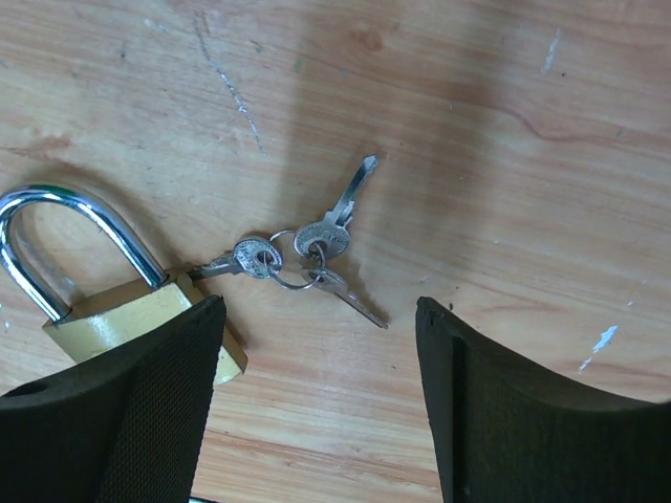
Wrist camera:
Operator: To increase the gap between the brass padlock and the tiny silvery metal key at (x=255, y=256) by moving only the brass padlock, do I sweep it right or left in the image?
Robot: left
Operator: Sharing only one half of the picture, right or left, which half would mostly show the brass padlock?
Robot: left
